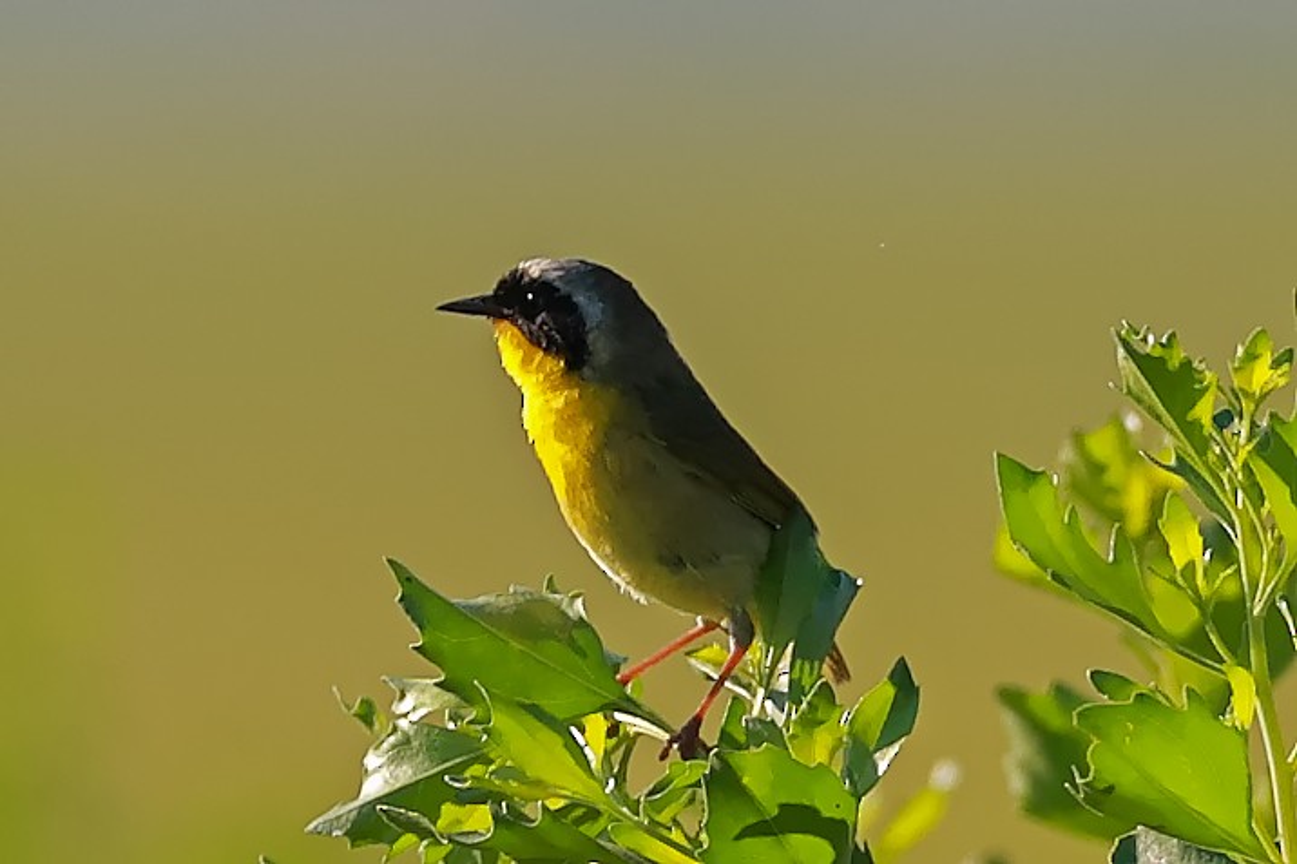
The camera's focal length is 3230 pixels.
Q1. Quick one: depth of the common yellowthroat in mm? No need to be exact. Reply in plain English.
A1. The distance between the lens and the common yellowthroat is 596 millimetres.

